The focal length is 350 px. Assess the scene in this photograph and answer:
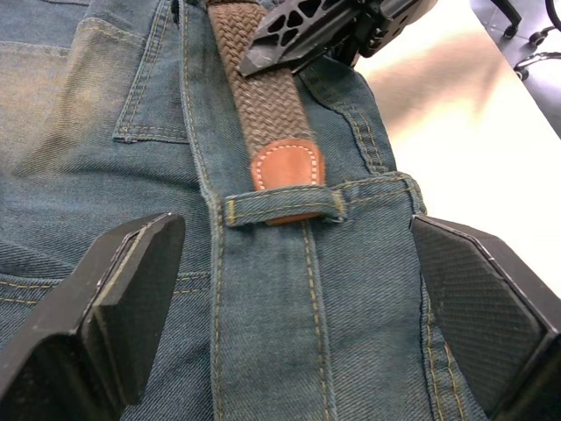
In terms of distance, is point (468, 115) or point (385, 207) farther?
point (468, 115)

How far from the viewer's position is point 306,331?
11.5 centimetres

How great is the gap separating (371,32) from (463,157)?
102 millimetres

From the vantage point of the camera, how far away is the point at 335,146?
0.570 ft

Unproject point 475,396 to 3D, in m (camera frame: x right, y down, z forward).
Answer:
(0.041, 0.039, 0.072)

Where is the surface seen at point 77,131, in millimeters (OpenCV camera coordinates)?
(-100, -39, 170)

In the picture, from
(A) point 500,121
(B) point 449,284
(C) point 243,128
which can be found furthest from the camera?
(A) point 500,121

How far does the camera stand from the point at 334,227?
0.140 metres

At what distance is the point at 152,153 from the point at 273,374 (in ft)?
0.369

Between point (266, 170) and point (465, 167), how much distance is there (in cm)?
14.1

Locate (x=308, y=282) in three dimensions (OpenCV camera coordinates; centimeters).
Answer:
(1.0, 2.6, 12.3)

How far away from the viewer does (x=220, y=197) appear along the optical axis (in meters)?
0.136

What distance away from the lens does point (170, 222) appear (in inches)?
3.42

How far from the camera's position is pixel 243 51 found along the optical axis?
164mm

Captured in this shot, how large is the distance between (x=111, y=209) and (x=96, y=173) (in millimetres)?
23

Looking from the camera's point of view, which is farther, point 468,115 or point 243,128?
point 468,115

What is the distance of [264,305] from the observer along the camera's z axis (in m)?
0.118

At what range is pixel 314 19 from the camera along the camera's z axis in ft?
0.514

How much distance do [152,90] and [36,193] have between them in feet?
0.255

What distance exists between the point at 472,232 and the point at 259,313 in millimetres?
70

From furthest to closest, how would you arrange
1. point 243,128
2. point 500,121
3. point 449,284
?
point 500,121 > point 243,128 > point 449,284

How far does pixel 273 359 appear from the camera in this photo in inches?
4.37
